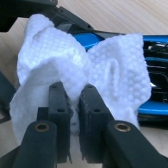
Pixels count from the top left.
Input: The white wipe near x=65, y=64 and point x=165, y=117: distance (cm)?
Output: I'd say 7.2 centimeters.
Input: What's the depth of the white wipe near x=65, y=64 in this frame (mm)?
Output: It's roughly 88 millimeters from the lens.
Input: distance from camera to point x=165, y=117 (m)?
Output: It's about 0.121 meters away.
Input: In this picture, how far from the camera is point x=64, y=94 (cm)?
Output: I'd estimate 8.2 centimeters.
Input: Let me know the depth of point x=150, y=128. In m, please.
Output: Roughly 0.139 meters.
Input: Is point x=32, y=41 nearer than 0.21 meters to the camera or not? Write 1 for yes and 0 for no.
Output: 1
